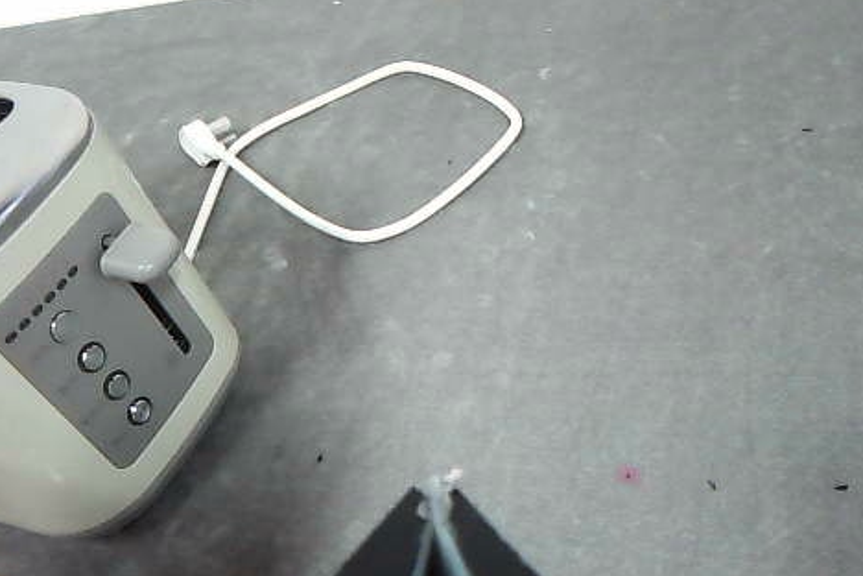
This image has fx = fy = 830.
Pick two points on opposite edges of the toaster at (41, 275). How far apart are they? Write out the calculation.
Physical span ≈ 21.0 cm
Opposite edges: (41, 87), (41, 532)
Span in the image = 532 - 87 = 445 px
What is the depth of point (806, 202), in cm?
47.0
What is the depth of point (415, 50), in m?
0.67
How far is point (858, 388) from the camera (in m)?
0.39
